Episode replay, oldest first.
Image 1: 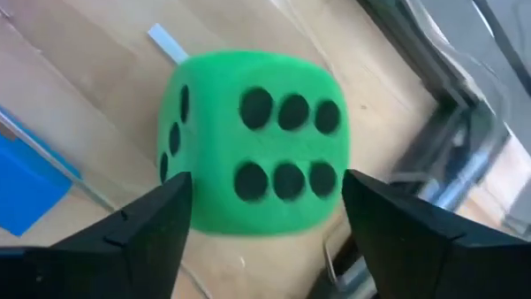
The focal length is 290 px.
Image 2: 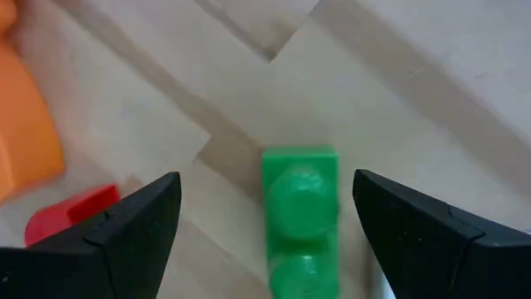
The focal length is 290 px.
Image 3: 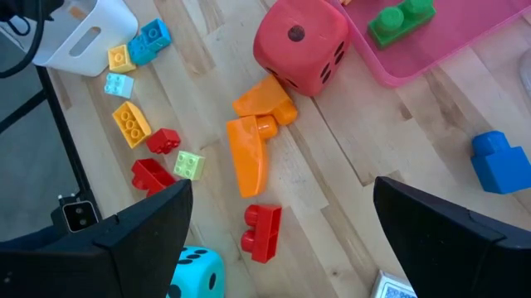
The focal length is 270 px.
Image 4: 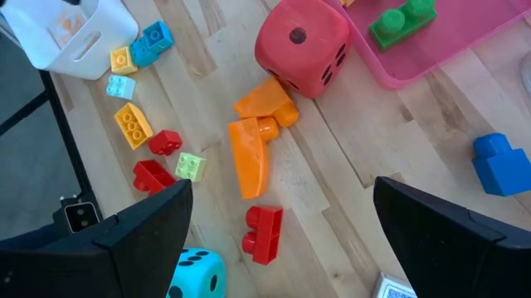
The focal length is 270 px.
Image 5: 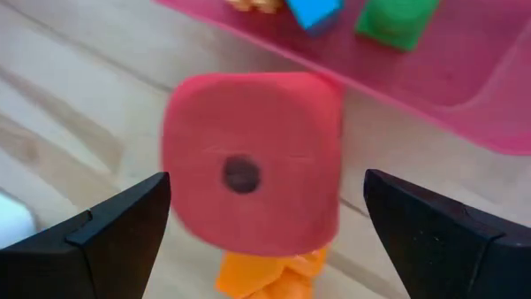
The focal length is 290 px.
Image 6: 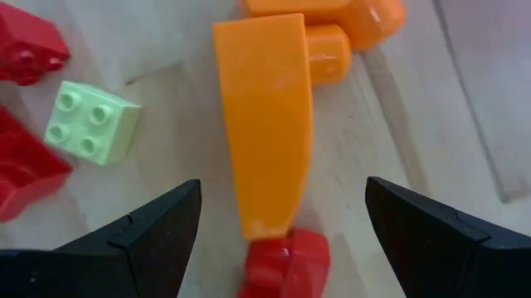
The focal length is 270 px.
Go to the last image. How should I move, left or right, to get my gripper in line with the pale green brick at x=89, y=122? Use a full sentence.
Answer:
To line up with the pale green brick at x=89, y=122, the gripper must shift left.
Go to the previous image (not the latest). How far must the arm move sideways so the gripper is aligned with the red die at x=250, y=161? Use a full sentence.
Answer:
The horizontal offset in the image from the tool tip to the red die at x=250, y=161 is 9 millimeters left.
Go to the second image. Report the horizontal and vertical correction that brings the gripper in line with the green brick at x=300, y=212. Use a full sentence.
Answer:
Aligning the claw with the green brick at x=300, y=212 in the tool frame takes 8 millimeters right and 5 millimeters down.
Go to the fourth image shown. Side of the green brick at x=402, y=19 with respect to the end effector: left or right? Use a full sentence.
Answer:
To center on the green brick at x=402, y=19, the arm must translate right.
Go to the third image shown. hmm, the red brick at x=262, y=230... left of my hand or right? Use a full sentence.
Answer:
Horizontally, the red brick at x=262, y=230 is offset from the gripper to the left.
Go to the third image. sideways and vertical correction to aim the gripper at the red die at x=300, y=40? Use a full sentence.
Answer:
In the wrist camera view, aligning the jaws with the red die at x=300, y=40 takes a move of 24 millimeters right and 63 millimeters up.
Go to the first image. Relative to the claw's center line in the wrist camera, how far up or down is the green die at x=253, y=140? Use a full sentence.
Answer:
Looking through the wrist camera, the vertical separation between the gripper's forward line and the green die at x=253, y=140 is 15 millimeters up.
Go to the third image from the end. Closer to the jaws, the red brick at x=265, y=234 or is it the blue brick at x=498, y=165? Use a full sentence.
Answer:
Of the red brick at x=265, y=234 and the blue brick at x=498, y=165, the manipulator's fingertips sit nearer to the red brick.
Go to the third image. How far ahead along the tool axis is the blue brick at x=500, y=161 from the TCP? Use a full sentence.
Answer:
The gripper's remaining advance to be level with the blue brick at x=500, y=161 is 137 millimeters.
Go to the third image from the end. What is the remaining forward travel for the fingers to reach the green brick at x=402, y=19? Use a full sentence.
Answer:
Measured along the approach axis, the fingertips are short of the green brick at x=402, y=19 by 213 millimeters.
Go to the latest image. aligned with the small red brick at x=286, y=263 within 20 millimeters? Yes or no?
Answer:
No
